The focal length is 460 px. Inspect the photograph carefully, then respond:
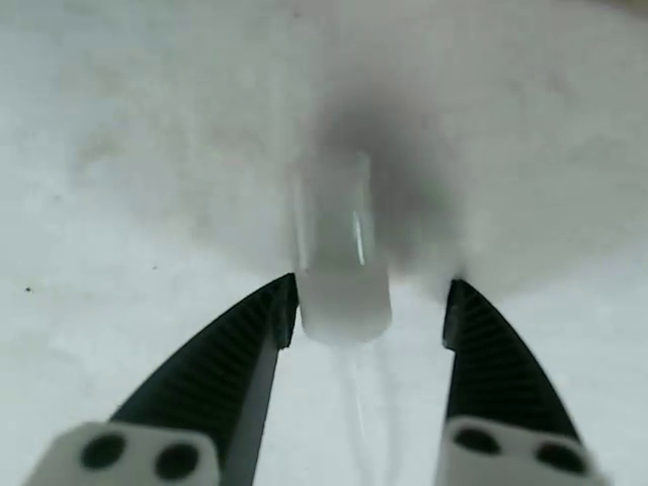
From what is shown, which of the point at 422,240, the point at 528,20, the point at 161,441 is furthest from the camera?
the point at 422,240

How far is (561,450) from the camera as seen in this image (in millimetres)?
78

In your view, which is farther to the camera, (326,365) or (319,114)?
(326,365)

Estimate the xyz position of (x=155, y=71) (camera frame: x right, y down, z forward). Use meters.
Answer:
(-0.050, -0.048, 0.129)

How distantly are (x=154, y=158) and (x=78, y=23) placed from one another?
0.040 metres

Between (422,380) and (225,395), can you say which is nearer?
(225,395)

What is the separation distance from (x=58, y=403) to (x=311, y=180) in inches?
6.28

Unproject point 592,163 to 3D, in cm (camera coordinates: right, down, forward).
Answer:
(7.2, -2.2, 12.8)

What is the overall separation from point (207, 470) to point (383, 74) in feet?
0.333

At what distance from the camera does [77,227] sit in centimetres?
15.6

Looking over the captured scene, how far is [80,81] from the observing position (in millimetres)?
133

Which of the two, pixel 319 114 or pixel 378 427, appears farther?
pixel 378 427

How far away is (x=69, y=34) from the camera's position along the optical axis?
5.00 inches

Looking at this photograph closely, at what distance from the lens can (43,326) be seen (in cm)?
18.0

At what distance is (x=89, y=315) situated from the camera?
0.174m

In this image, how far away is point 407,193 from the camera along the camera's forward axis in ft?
0.455

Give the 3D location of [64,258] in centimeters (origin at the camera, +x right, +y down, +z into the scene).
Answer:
(-9.6, 0.5, 16.3)

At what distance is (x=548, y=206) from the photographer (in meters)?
0.135

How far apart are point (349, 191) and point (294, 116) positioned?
0.027 metres

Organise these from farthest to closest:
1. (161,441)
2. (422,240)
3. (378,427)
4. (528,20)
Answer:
1. (378,427)
2. (422,240)
3. (528,20)
4. (161,441)

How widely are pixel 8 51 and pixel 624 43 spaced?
167 millimetres

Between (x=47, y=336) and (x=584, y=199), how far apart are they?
0.654 ft

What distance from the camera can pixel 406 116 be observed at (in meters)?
0.128
